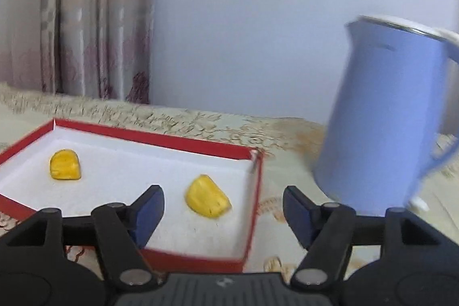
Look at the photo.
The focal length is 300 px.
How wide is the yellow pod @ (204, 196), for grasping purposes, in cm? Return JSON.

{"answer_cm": 4.5}

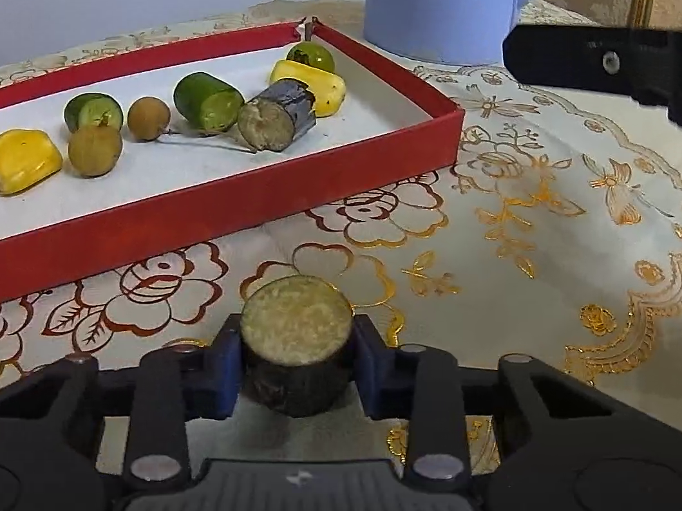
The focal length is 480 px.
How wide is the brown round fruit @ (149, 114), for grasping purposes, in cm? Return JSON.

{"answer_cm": 2.7}

